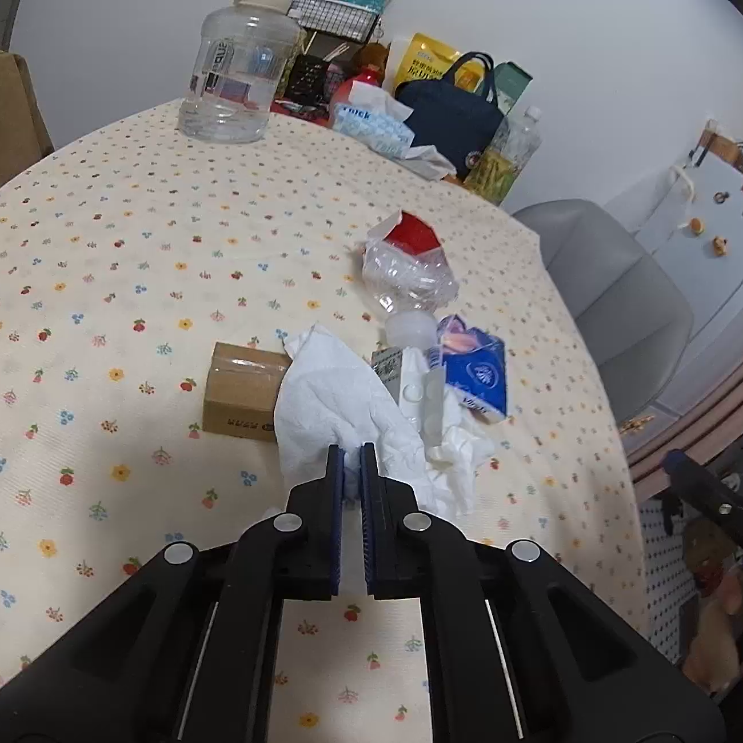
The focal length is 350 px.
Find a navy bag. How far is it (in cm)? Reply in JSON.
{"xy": [454, 123], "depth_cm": 54.6}
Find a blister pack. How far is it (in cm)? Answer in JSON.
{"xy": [420, 400], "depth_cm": 18.1}
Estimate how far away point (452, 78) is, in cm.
51.5
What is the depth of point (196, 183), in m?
0.264
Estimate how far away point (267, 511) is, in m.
0.127
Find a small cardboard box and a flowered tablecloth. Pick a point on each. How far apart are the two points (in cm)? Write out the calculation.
Small cardboard box: pixel (240, 395), depth ≈ 13.3 cm
Flowered tablecloth: pixel (91, 298), depth ≈ 15.7 cm
Difference across the image ≈ 11.4 cm
Depth difference = 15.7 - 13.3 = 2.4 cm
Total distance = √(difference across the image² + depth difference²) = √(11.4² + 2.4²) = 11.6 cm
